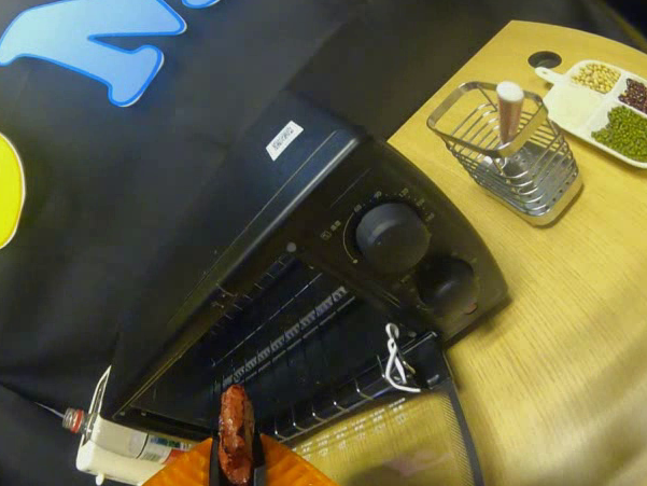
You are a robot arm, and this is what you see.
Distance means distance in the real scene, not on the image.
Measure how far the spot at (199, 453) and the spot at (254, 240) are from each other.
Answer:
10.8 centimetres
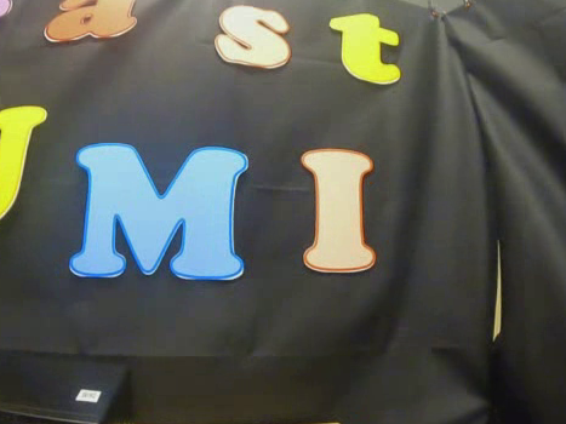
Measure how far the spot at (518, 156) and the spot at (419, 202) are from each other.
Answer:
29.4 centimetres
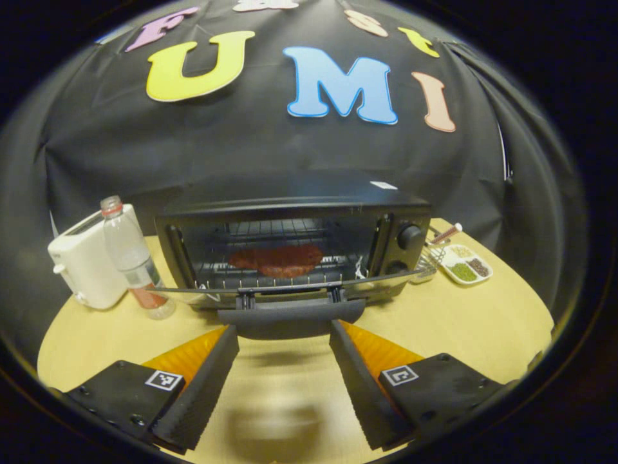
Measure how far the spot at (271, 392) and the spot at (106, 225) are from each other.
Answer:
31.9 centimetres
